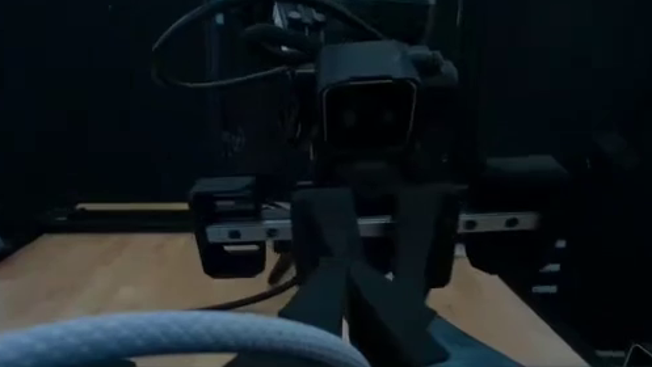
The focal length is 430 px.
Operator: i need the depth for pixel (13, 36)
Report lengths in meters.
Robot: 1.116 meters
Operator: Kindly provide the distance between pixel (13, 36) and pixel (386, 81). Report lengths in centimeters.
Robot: 131.4 centimeters
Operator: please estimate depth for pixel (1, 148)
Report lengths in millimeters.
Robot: 1179 millimeters
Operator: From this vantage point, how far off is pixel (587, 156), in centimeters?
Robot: 76.6 centimeters
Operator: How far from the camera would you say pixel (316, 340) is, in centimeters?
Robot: 6.1 centimeters
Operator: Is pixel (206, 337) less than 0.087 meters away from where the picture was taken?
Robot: Yes
